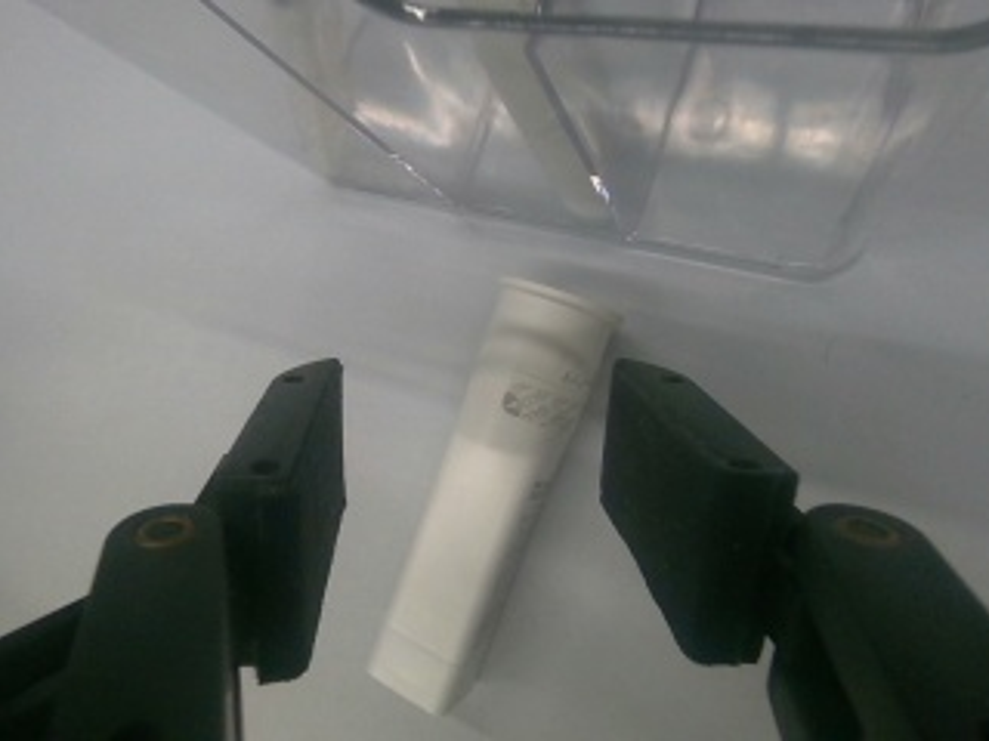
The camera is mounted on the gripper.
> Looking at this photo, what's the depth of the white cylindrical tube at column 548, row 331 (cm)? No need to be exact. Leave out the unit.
13
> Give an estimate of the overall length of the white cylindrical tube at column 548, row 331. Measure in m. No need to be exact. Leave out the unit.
0.09
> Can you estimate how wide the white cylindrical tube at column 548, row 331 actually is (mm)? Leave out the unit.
20
